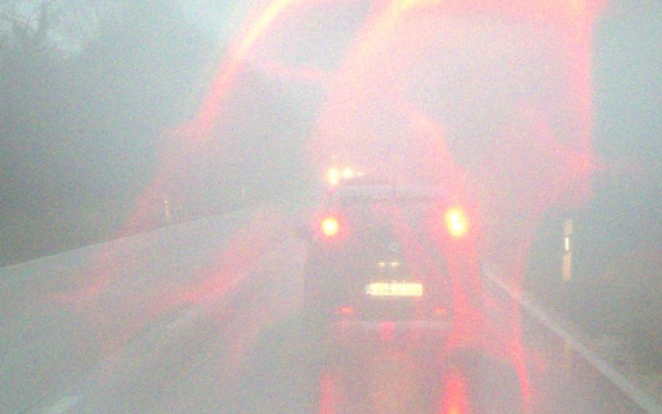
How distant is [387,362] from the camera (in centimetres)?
2399

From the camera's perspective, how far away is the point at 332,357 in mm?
23956

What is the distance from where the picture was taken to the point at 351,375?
23.9m

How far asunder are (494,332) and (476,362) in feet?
1.16

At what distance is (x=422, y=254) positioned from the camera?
23988 mm

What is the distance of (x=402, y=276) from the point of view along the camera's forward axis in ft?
78.7

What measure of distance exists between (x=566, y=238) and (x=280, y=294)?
1341cm

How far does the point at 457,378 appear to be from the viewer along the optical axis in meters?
24.0

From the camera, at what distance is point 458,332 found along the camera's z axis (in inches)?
945

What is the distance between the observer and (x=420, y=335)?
23.9 meters

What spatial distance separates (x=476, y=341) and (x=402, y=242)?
110cm

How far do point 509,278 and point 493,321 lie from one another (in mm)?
431

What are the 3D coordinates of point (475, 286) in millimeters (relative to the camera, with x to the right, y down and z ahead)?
(1286, 701, 23959)

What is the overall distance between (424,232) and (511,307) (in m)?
1.02

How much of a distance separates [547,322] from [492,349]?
54 cm

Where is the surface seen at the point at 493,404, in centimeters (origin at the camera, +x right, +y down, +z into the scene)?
(143, 172, 2378)

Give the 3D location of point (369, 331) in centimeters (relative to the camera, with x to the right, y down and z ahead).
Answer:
(34, 109, 2396)

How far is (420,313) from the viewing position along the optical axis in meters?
24.0
